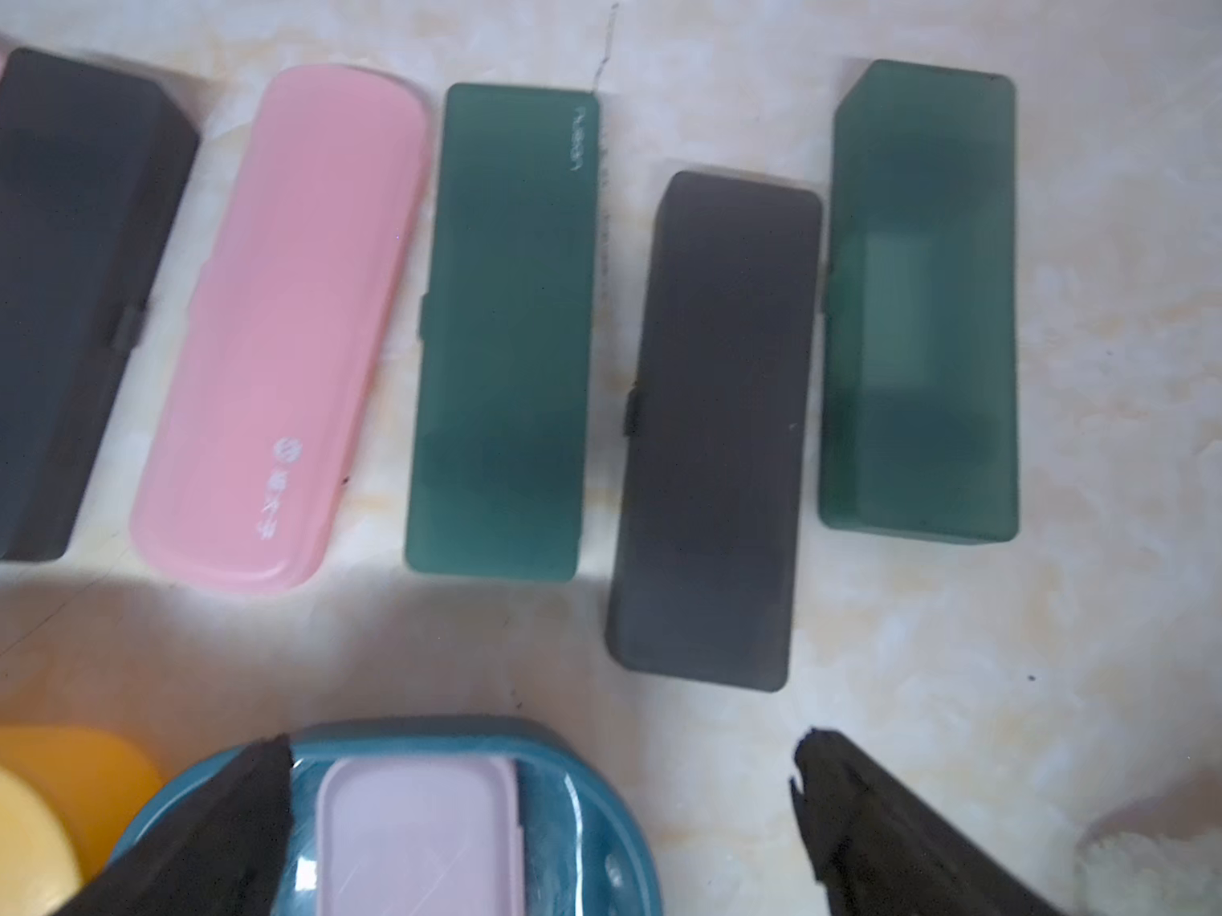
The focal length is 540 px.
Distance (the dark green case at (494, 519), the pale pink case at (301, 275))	0.13 m
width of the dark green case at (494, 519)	0.07 m
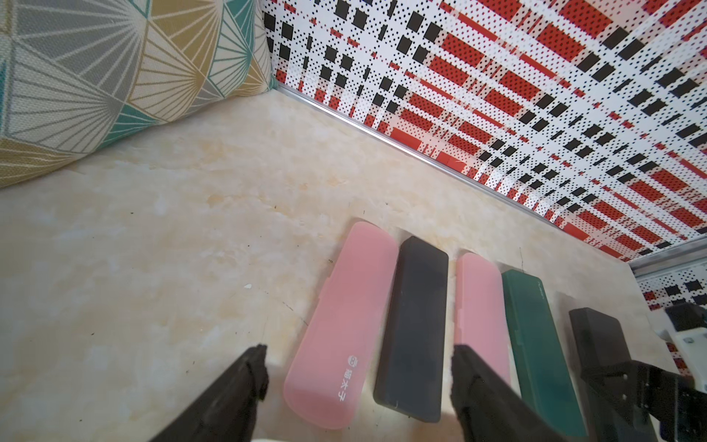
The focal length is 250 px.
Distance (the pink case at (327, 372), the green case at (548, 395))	0.29 m
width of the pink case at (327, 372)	0.08 m
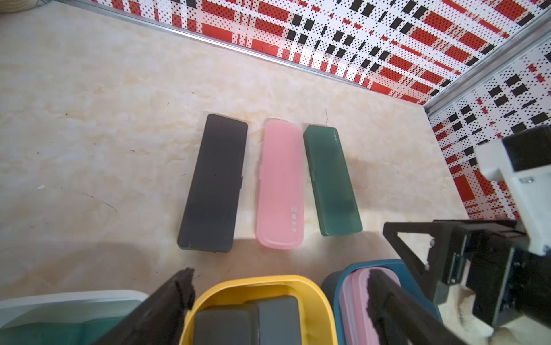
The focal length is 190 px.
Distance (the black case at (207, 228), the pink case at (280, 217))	0.10 m
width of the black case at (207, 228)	0.07 m
